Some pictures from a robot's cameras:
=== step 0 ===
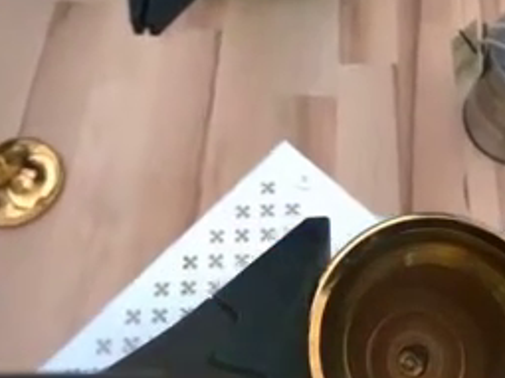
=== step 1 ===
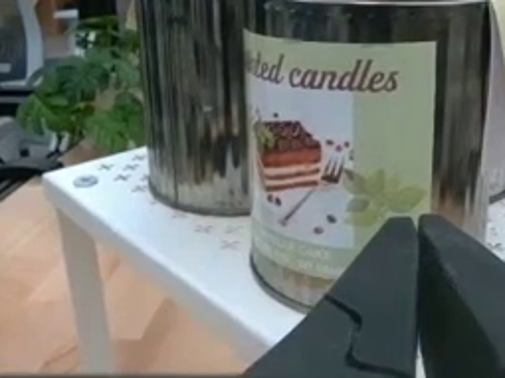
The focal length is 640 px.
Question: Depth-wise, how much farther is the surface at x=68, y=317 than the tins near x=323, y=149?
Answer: about 279 millimeters

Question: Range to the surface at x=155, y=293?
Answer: about 455 millimeters

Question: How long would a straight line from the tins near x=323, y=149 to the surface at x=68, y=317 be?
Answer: about 322 millimeters

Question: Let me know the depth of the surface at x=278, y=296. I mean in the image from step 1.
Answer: about 194 millimeters

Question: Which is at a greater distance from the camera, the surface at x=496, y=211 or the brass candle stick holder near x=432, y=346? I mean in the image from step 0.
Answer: the surface at x=496, y=211

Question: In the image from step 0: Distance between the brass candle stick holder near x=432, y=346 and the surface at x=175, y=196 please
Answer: about 382 millimeters

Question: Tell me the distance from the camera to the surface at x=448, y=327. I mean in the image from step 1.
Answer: about 80 millimeters

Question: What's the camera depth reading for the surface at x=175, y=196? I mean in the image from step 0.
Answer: about 463 millimeters

